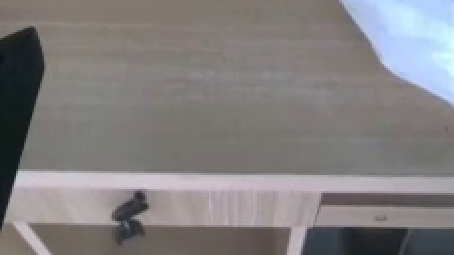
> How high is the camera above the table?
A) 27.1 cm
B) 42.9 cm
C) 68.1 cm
B
